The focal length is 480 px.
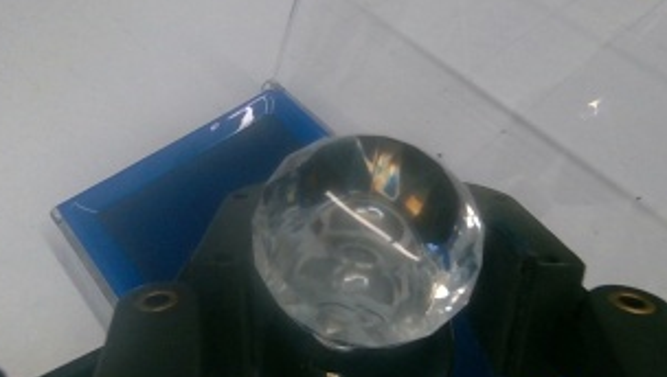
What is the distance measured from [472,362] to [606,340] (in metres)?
0.060

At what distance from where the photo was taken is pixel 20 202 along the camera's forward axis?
158 millimetres

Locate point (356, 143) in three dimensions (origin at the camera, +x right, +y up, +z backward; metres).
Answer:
(0.004, 0.008, -0.089)

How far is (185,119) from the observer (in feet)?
0.605

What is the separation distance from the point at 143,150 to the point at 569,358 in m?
0.152

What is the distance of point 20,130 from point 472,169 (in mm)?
169

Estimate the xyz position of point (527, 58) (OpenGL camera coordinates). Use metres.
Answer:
(0.087, 0.059, -0.218)

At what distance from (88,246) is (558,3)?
240 mm

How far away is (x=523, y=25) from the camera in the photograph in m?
0.232

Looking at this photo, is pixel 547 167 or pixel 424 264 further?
pixel 547 167

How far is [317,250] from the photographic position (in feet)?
0.276

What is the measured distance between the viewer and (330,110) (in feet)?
0.629

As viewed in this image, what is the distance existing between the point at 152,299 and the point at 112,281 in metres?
0.065

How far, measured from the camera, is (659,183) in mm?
180

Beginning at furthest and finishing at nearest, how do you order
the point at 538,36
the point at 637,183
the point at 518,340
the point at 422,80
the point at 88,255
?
the point at 538,36
the point at 422,80
the point at 637,183
the point at 88,255
the point at 518,340

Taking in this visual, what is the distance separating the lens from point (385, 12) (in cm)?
23.2

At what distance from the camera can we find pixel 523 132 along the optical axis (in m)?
0.191

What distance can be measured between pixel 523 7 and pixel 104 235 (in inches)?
8.55

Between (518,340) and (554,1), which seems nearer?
(518,340)

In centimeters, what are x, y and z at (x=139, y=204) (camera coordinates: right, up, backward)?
(-5.9, -0.5, -14.3)

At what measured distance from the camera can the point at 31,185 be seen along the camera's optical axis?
0.532 ft

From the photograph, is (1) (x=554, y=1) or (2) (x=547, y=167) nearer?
(2) (x=547, y=167)

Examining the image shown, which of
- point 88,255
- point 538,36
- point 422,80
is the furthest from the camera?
point 538,36
